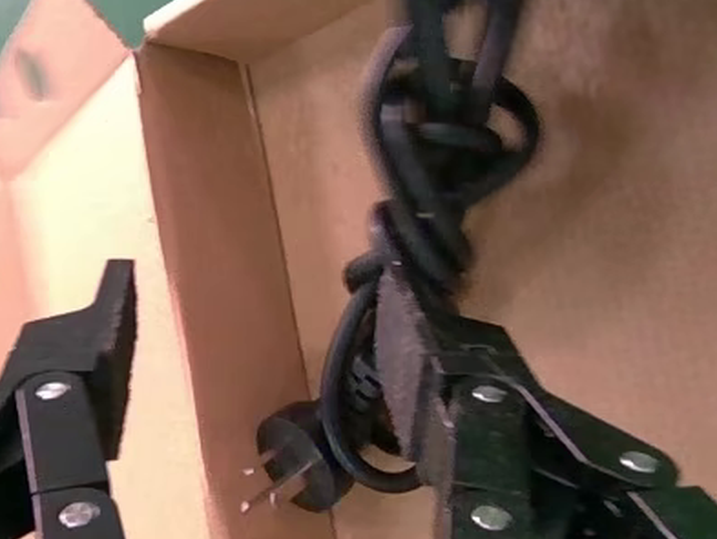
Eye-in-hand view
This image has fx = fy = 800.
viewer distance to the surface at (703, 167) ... 21.8 cm
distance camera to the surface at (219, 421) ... 26.3 cm
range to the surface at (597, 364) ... 23.5 cm
